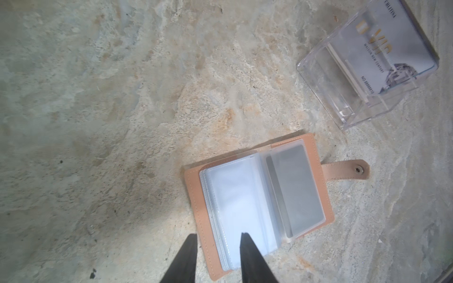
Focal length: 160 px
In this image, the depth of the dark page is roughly 184 mm.
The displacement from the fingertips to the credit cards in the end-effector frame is 176 mm right, 101 mm up and 135 mm forward.
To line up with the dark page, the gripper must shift right.
